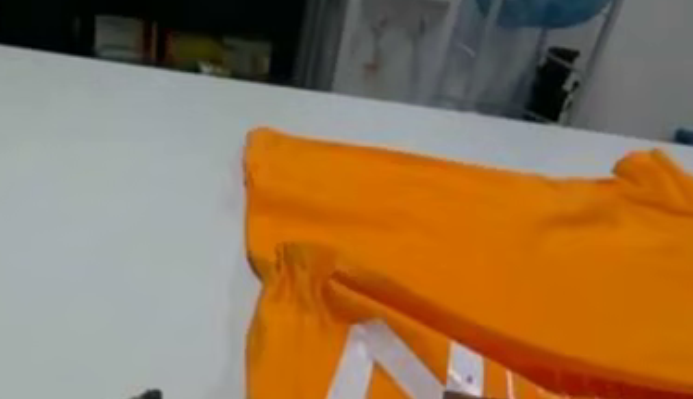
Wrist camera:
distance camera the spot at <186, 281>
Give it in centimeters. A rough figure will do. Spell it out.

twenty-nine centimetres

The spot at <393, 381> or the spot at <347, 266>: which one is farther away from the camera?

the spot at <347, 266>

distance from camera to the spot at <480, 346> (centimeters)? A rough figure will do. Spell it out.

twenty-nine centimetres

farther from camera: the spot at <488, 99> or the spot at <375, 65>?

the spot at <488, 99>

